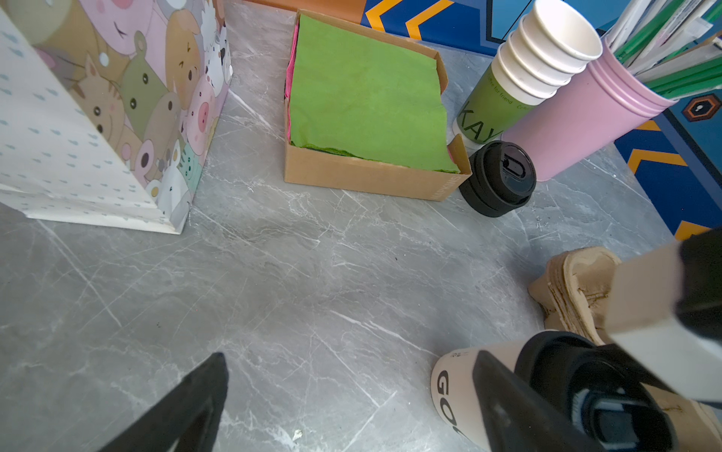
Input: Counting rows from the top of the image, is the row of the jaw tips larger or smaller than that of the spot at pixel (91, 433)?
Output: Smaller
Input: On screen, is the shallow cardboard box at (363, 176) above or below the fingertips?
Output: Above
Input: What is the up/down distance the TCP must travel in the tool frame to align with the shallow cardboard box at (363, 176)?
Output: Up 5 millimetres
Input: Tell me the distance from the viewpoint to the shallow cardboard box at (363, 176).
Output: 274 millimetres
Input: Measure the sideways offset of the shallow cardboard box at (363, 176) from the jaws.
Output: Right 11 millimetres
